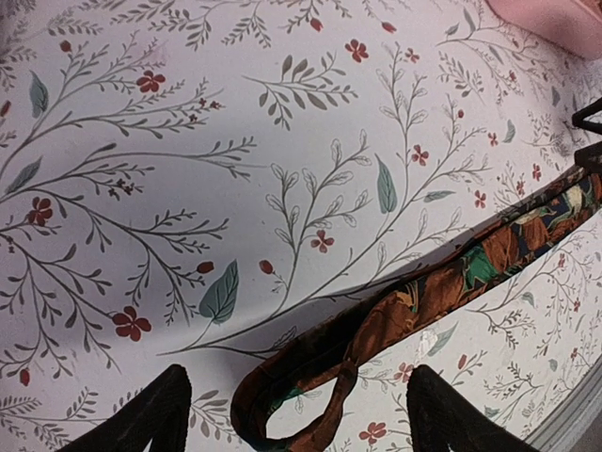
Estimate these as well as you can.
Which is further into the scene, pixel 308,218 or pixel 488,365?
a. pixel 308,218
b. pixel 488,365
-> b.
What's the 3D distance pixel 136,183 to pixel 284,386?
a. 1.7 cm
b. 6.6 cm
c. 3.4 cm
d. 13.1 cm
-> d.
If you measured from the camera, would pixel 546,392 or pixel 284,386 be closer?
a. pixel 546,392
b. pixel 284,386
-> b.
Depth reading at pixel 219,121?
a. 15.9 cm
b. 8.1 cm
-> a.
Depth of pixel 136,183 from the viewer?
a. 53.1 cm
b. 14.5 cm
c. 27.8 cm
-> b.
